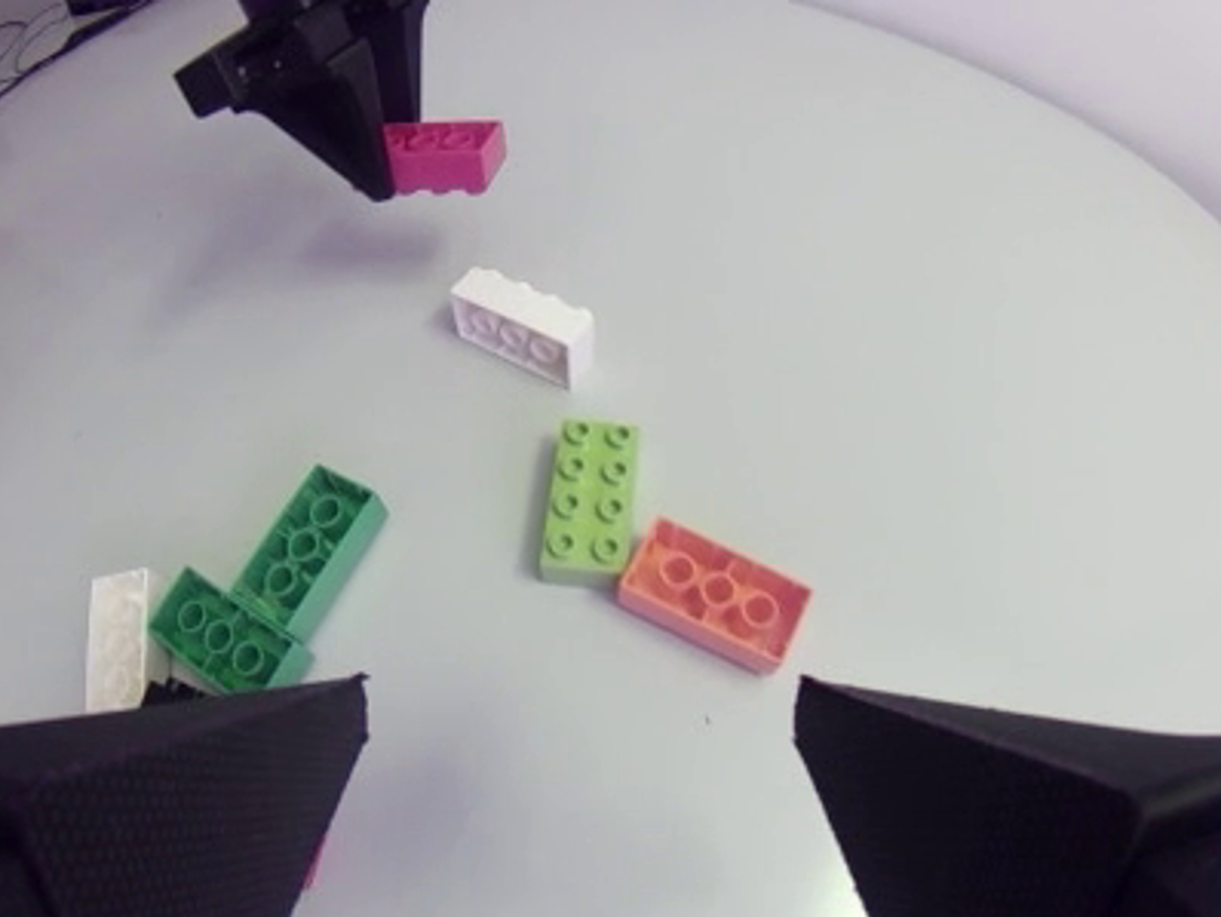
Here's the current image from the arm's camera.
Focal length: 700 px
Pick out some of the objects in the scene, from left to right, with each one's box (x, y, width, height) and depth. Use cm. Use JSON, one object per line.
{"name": "white toy brick", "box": [86, 567, 83, 145], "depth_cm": 22.6}
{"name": "light green toy brick", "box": [150, 567, 163, 126], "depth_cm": 24.0}
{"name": "light green toy brick", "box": [233, 466, 154, 175], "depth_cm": 24.1}
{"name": "white toy brick", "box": [451, 267, 141, 122], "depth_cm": 28.3}
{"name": "light green toy brick", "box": [540, 420, 98, 163], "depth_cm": 25.3}

